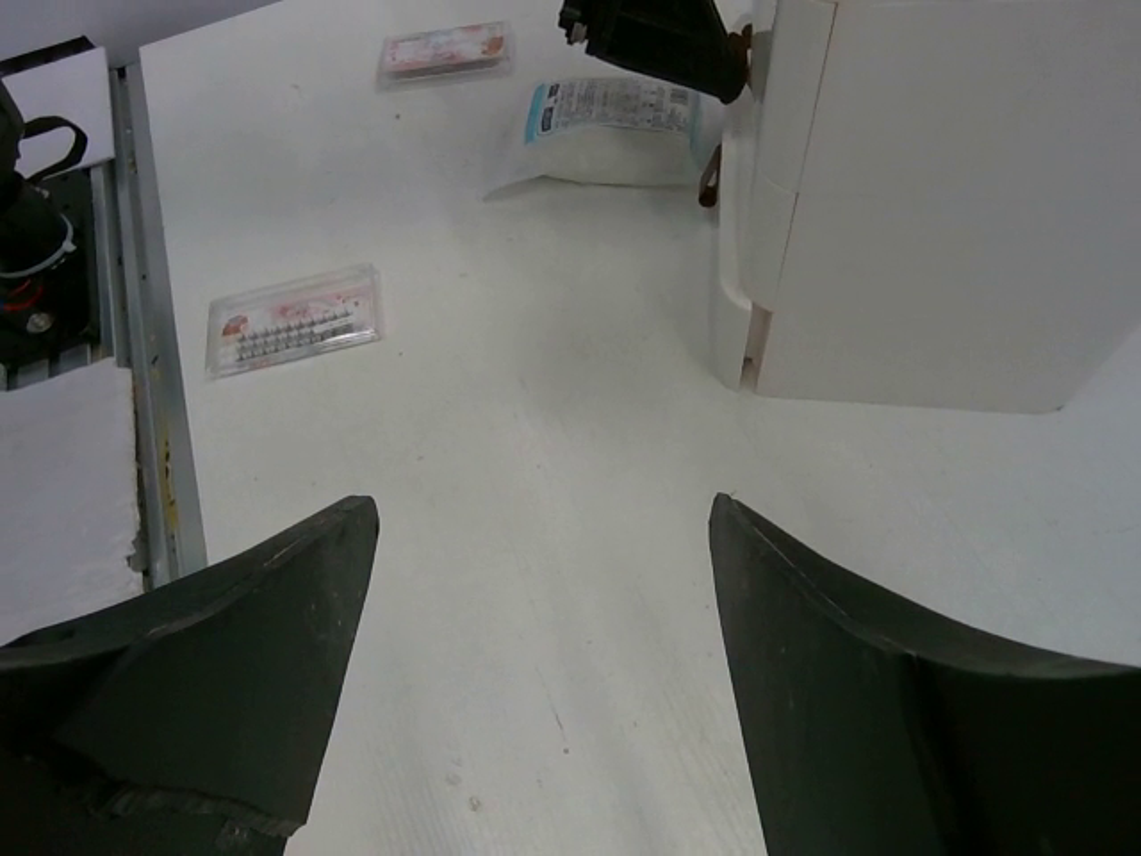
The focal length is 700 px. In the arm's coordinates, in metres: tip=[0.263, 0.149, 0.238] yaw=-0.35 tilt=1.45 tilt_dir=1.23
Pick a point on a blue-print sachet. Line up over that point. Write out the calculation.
Blue-print sachet: at (607, 116)
Spot straight below the gripper: (593, 716)
Error right in the image ~ 0.016 m
Error up in the image ~ 0.385 m
Image right, in the arm's axes = (cos(yaw), sin(yaw)) = (cos(-0.35), sin(-0.35)) = (0.939, -0.343)
Image up, in the arm's axes = (-sin(yaw), cos(yaw)) = (0.343, 0.939)
Move = error right * image right + error up * image up = 0.016 * (0.939, -0.343) + 0.385 * (0.343, 0.939) = (0.147, 0.356) m
Goal = tip + move = (0.263, 0.149) + (0.147, 0.356) = (0.410, 0.505) m
Distance to move = sqrt(0.147**2 + 0.356**2) = 0.385 m
Lined up before the move (within 0.02 m)? 0.385 >= 0.02, so no
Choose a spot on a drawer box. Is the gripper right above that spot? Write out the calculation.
Drawer box: at (927, 197)
Spot straight below the gripper: (593, 716)
Error right in the image ~ 0.145 m
Error up in the image ~ 0.166 m
Image right, in the arm's axes = (cos(yaw), sin(yaw)) = (cos(-0.35), sin(-0.35)) = (0.939, -0.343)
Image up, in the arm's axes = (-sin(yaw), cos(yaw)) = (0.343, 0.939)
Move = error right * image right + error up * image up = 0.145 * (0.939, -0.343) + 0.166 * (0.343, 0.939) = (0.193, 0.106) m
Goal = tip + move = (0.263, 0.149) + (0.193, 0.106) = (0.456, 0.255) m
Distance to move = sqrt(0.193**2 + 0.106**2) = 0.220 m
Lined up (within 0.02 m)? 0.220 >= 0.02, so no
